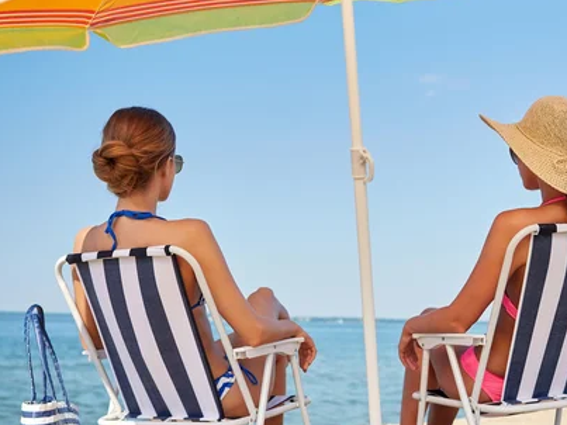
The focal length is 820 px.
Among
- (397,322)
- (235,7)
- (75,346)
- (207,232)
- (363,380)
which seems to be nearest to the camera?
(207,232)

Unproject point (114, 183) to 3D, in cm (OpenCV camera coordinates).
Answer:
(-60, -10, 293)

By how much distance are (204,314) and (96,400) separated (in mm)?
7875

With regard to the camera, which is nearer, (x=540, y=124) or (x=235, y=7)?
(x=540, y=124)

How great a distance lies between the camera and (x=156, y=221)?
2.84 meters

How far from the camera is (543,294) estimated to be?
2682 millimetres

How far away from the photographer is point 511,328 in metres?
2.91

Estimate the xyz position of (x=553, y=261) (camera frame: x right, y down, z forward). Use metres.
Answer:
(0.88, 0.16, 2.64)

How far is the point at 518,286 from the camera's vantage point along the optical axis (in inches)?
113

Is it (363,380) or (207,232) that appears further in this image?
(363,380)

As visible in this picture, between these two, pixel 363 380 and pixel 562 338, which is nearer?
pixel 562 338

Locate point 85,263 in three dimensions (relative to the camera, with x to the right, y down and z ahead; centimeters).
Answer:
(-66, 17, 277)

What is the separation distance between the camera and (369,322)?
2250 mm

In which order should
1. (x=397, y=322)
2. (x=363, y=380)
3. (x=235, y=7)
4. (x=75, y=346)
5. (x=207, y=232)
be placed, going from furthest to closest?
(x=397, y=322) > (x=75, y=346) > (x=363, y=380) > (x=235, y=7) > (x=207, y=232)

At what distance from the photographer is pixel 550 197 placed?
2902 millimetres

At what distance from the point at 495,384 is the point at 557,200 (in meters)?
0.68

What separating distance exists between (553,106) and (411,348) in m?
1.02

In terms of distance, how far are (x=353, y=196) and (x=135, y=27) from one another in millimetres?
1931

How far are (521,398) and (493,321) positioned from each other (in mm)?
359

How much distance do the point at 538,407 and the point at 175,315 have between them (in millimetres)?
1263

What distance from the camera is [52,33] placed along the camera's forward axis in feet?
12.1

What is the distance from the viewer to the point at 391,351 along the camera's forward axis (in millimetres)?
22998

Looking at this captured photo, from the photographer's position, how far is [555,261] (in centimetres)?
265
